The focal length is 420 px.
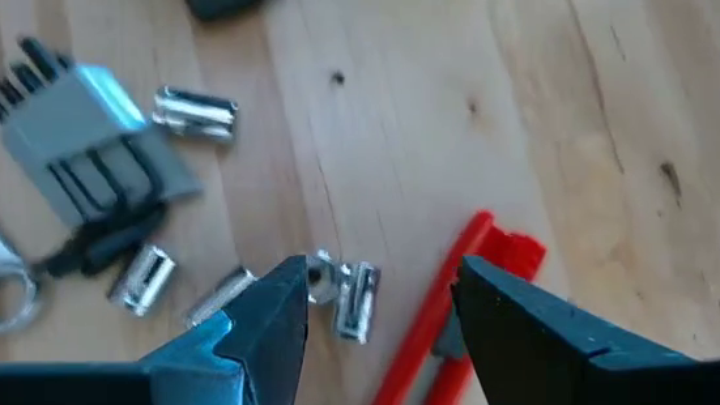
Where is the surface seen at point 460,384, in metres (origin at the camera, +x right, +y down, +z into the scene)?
(0.037, 0.067, 0.156)

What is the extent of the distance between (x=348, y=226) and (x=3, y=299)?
12.0 cm

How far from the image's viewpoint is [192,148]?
0.518ft

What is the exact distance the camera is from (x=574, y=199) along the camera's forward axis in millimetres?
191

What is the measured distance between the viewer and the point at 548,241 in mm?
185

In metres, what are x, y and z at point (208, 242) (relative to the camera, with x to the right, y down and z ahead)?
(-0.056, 0.015, 0.154)

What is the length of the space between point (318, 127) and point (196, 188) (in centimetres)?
5.3

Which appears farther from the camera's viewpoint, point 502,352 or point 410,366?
point 410,366

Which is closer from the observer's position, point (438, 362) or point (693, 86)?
point (438, 362)

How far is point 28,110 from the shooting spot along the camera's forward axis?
0.14 meters

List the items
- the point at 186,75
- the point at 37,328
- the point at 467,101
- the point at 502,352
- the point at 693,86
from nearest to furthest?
the point at 502,352 < the point at 37,328 < the point at 186,75 < the point at 467,101 < the point at 693,86

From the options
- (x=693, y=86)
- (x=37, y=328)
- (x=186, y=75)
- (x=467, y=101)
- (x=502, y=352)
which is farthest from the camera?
(x=693, y=86)

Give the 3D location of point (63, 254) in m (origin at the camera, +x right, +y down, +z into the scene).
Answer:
(-0.098, 0.017, 0.136)

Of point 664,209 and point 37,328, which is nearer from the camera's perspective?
point 37,328

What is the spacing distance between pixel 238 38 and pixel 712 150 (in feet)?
0.76

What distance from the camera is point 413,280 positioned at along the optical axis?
169 millimetres

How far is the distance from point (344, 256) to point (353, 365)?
0.04 metres

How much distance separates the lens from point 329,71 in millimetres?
175

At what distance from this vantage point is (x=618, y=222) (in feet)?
0.64

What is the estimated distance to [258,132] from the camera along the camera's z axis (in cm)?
16.4

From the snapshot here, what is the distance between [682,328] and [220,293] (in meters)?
0.20

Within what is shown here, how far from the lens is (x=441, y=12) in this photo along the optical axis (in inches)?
7.52
